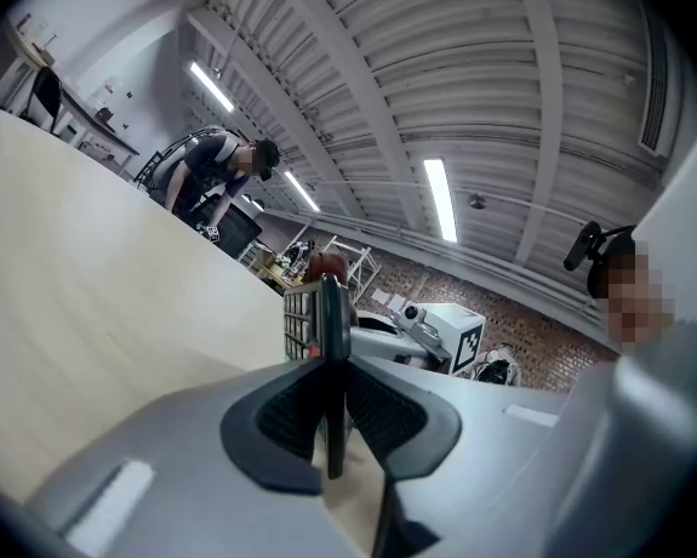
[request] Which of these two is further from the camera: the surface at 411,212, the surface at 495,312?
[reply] the surface at 411,212
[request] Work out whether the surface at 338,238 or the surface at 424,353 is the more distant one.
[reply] the surface at 338,238
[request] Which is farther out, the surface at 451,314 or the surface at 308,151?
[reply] the surface at 308,151
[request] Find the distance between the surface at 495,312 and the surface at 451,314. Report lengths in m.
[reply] 3.06 m
